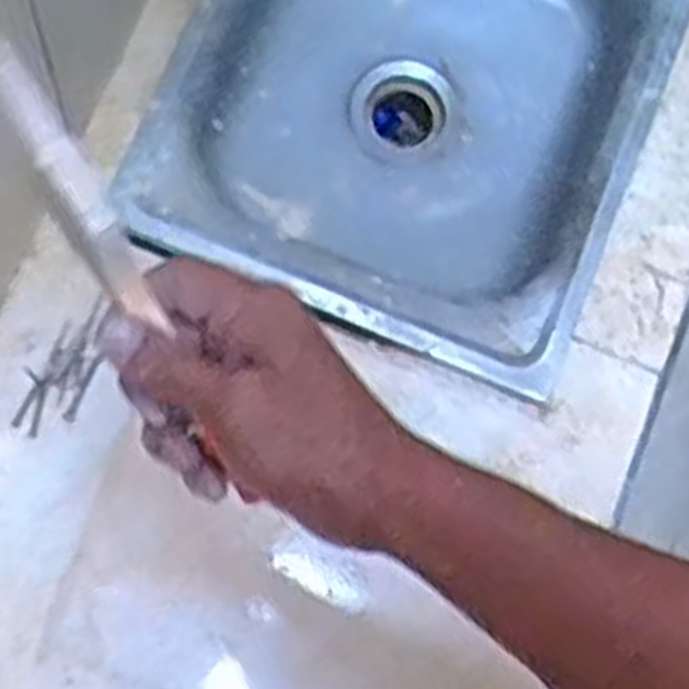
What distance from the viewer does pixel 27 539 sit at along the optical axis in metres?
0.941

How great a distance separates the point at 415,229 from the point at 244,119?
7.58 inches

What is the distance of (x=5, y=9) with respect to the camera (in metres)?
0.745

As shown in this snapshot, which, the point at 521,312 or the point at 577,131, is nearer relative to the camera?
the point at 521,312

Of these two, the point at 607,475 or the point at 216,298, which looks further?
the point at 607,475

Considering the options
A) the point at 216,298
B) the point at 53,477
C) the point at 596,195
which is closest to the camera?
the point at 216,298

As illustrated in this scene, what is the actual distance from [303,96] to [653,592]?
32.17 inches

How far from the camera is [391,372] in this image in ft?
3.257

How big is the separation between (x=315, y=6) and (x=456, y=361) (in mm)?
390

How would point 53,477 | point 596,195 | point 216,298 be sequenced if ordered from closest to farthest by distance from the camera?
point 216,298, point 53,477, point 596,195

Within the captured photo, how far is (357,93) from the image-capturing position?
47.10 inches

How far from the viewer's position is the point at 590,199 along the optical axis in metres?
1.079

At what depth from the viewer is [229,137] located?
111.6 cm

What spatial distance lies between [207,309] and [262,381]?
0.045m

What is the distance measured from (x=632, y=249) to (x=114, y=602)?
536 mm

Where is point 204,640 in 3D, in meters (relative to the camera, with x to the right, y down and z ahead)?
(-0.112, 0.237, 0.947)

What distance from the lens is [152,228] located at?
0.987 meters

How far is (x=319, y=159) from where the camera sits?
1169 millimetres

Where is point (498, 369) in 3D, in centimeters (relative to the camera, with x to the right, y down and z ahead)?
(12.8, 2.1, 101.0)

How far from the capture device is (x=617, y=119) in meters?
1.084

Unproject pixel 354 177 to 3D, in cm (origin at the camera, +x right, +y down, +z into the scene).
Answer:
(0.9, -16.2, 117.3)

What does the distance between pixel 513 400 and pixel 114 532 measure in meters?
0.348
